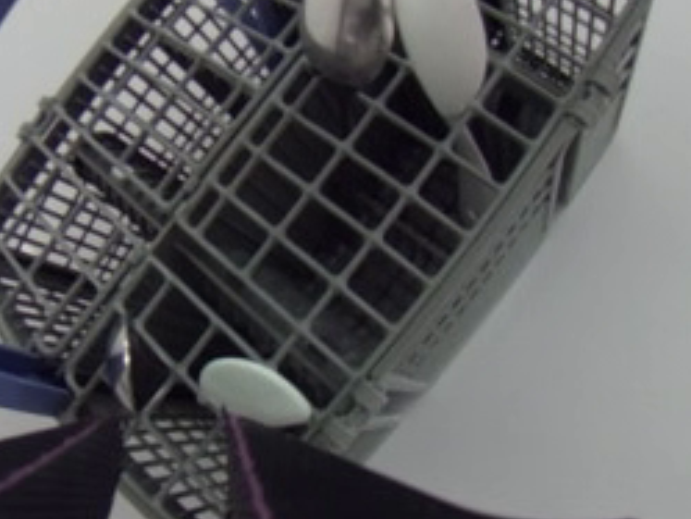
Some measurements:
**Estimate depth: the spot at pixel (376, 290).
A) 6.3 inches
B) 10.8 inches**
A)

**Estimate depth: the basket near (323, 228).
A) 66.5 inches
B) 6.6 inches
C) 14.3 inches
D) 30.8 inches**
B)

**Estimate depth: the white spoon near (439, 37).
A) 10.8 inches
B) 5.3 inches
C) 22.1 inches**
B)

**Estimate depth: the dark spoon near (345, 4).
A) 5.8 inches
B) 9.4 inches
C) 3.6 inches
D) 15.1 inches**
A)

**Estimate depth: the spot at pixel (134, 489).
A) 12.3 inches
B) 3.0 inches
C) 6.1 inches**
C)

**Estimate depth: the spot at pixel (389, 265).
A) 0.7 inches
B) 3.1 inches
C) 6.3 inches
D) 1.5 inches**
C)

